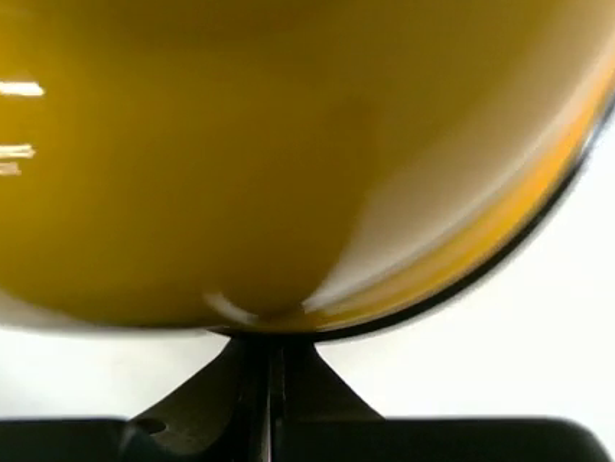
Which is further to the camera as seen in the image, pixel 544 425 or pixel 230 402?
pixel 230 402

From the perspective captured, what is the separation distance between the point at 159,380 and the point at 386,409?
0.112 m

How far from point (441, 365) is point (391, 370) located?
21mm

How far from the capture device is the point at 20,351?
0.300 m

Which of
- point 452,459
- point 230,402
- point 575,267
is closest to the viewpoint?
point 452,459

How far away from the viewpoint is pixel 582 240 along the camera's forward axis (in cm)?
23.1

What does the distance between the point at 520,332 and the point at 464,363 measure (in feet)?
0.087

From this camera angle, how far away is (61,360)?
29.3 cm

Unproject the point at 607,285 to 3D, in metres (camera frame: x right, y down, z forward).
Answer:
(0.120, 0.022, 0.229)

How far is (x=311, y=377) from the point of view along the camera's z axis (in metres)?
0.094

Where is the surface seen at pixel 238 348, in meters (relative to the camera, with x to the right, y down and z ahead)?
(-0.013, 0.023, 0.110)

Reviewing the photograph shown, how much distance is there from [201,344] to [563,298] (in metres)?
0.163

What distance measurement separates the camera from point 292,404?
0.270ft

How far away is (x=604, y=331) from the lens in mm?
229

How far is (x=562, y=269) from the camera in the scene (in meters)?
0.233

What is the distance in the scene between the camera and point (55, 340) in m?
0.294

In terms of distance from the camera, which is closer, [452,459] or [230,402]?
[452,459]
